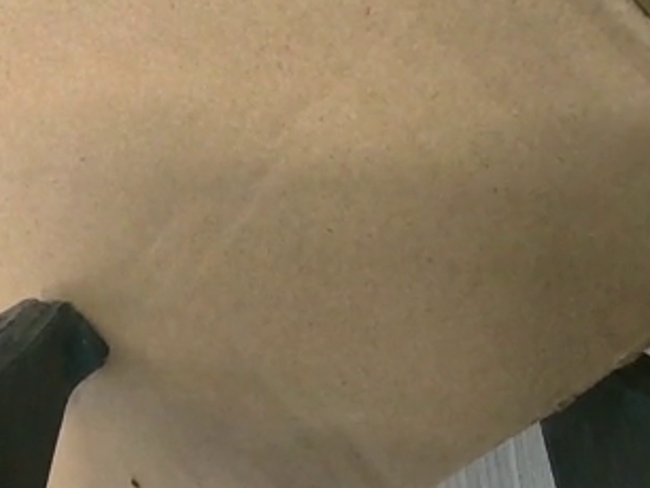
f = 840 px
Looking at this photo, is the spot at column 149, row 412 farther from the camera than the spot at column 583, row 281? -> Yes
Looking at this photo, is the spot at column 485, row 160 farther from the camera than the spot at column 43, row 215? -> No
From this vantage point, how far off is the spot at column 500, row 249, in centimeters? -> About 10.4 cm
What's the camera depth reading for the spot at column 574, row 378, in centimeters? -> About 10.5 cm
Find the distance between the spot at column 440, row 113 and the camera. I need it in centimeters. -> About 10.1 cm
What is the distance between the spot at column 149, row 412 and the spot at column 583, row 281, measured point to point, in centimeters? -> About 7.8 cm
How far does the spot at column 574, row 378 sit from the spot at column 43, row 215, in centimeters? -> About 8.7 cm
